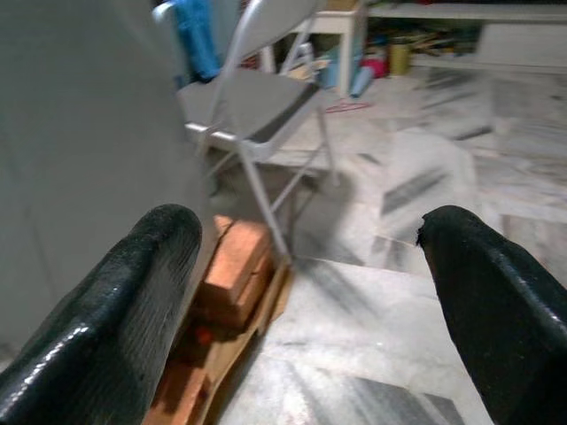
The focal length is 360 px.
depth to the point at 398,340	86.4 centimeters
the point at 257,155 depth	84.5 centimeters
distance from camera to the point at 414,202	120.1 centimeters
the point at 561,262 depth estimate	98.4 centimeters
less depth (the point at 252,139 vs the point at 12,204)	The point at 12,204
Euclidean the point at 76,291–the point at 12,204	37.5 centimeters
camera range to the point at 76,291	6.3 centimeters
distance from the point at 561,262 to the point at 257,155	88.1 centimeters
